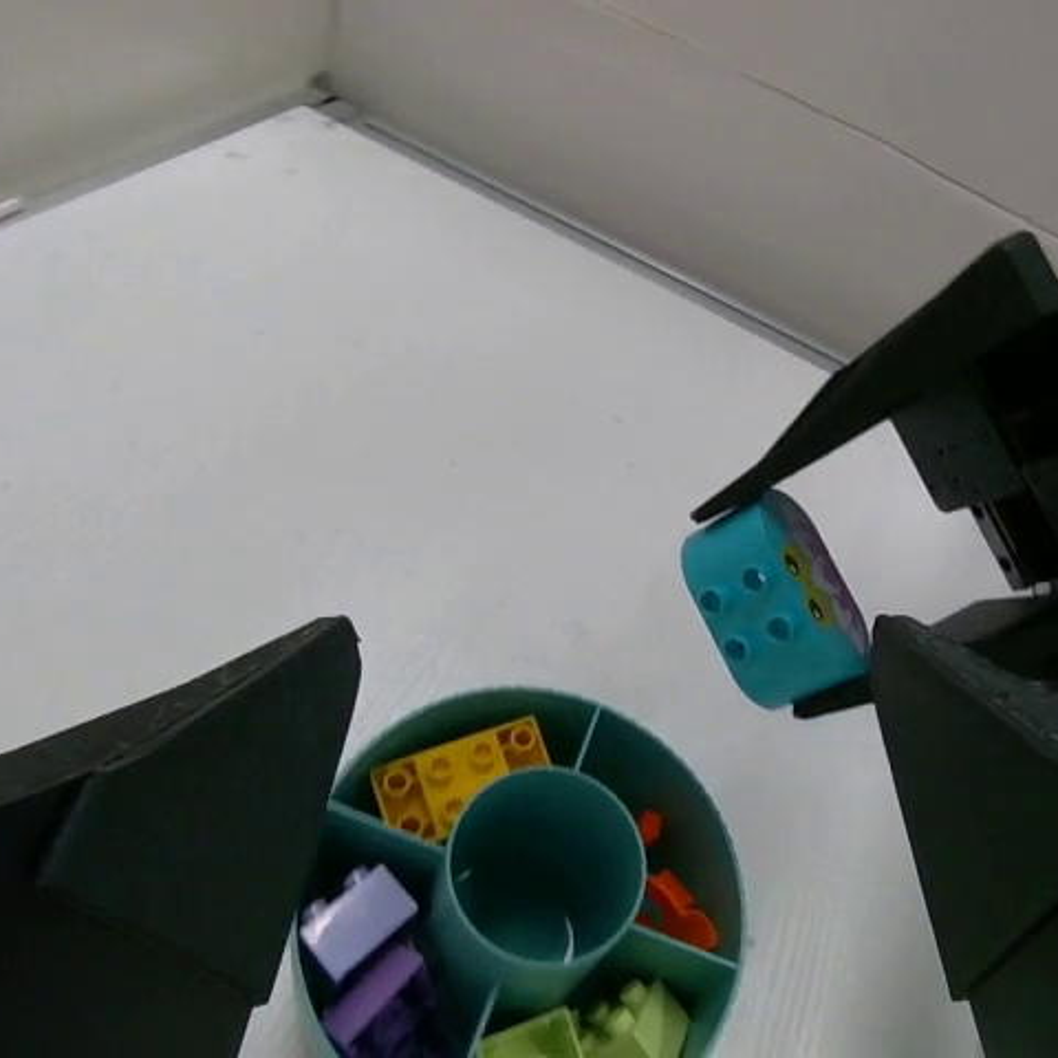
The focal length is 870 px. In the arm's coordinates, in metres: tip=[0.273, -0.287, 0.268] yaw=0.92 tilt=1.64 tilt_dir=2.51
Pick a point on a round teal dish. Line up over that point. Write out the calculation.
Round teal dish: pixel (499, 970)
Where the gripper would land: (445, 1022)
Error right in the picture ≈ 0.006 m
Error up in the picture ≈ -0.011 m (measured parallel to the ground, though from here the point appears above the landing spot)
Picture right, in the arm's axes = (cos(yaw), sin(yaw)) = (cos(0.92), sin(0.92)) = (0.606, 0.796)
Picture up, in the arm's axes = (-sin(yaw), cos(yaw)) = (-0.796, 0.606)
Move = error right × picture right + error up × picture up = 0.006 × (0.606, 0.796) + (-0.011) × (-0.796, 0.606) = (0.012, -0.002) m
Goal = tip + move = (0.273, -0.287) + (0.012, -0.002) = (0.285, -0.289) m
Distance to move = √(0.012² + (-0.002)²) = 0.012 m
Lined up before moving (within 0.02 m)? 0.012 < 0.02, so yes
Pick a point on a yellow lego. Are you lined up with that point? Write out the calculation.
Yellow lego: pixel (426, 787)
Where the gripper would land: (445, 1022)
Error right in the picture ≈ -0.024 m
Error up in the picture ≈ 0.057 m
Picture right, in the arm's axes = (cos(yaw), sin(yaw)) = (cos(0.92), sin(0.92)) = (0.606, 0.796)
Picture up, in the arm's axes = (-sin(yaw), cos(yaw)) = (-0.796, 0.606)
Move = error right × picture right + error up × picture up = -0.024 × (0.606, 0.796) + 0.057 × (-0.796, 0.606) = (-0.060, 0.015) m
Goal = tip + move = (0.273, -0.287) + (-0.060, 0.015) = (0.213, -0.272) m
Distance to move = √((-0.060)² + 0.015²) = 0.062 m
Lined up (within 0.02 m)? 0.062 ≥ 0.02, so no
